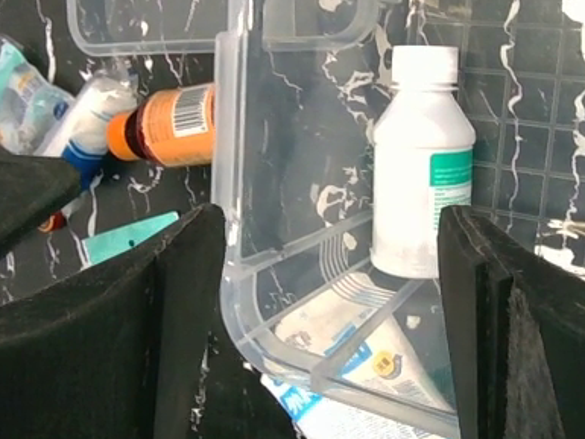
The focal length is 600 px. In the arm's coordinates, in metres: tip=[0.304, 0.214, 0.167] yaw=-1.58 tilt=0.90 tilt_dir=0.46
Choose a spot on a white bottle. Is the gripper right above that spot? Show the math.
White bottle: at (424, 134)
Spot straight below the gripper: (496, 155)
Gap right in the image: about -0.019 m
Gap up in the image: about 0.012 m
Image right, in the arm's axes = (cos(yaw), sin(yaw)) = (cos(-1.58), sin(-1.58)) = (-0.009, -1.000)
Image up, in the arm's axes = (-sin(yaw), cos(yaw)) = (1.000, -0.009)
Move = gap right * image right + gap up * image up = -0.019 * (-0.009, -1.000) + 0.012 * (1.000, -0.009) = (0.012, 0.019) m
Goal = tip + move = (0.304, 0.214) + (0.012, 0.019) = (0.316, 0.233) m
Length of the move = sqrt(0.012^2 + 0.019^2) = 0.022 m
Lined up (within 0.02 m)? 0.022 >= 0.02, so no
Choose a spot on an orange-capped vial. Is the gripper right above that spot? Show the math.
Orange-capped vial: at (170, 131)
Spot straight below the gripper: (496, 155)
Gap right in the image: about -0.159 m
Gap up in the image: about 0.008 m
Image right, in the arm's axes = (cos(yaw), sin(yaw)) = (cos(-1.58), sin(-1.58)) = (-0.009, -1.000)
Image up, in the arm's axes = (-sin(yaw), cos(yaw)) = (1.000, -0.009)
Move = gap right * image right + gap up * image up = -0.159 * (-0.009, -1.000) + 0.008 * (1.000, -0.009) = (0.009, 0.159) m
Goal = tip + move = (0.304, 0.214) + (0.009, 0.159) = (0.313, 0.373) m
Length of the move = sqrt(0.009^2 + 0.159^2) = 0.159 m
Lined up (within 0.02 m)? 0.159 >= 0.02, so no
